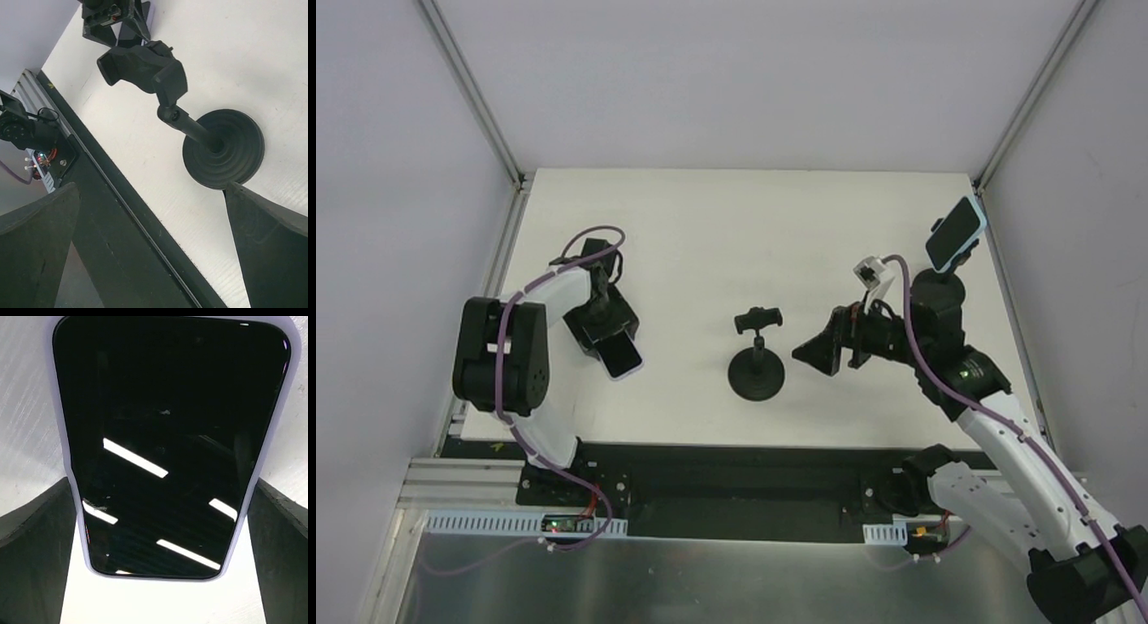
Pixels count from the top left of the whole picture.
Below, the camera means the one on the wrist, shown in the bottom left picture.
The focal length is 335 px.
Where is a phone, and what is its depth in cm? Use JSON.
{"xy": [170, 431], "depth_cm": 11.6}
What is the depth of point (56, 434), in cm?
12.9
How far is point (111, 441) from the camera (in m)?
0.119
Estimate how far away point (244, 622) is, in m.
0.255
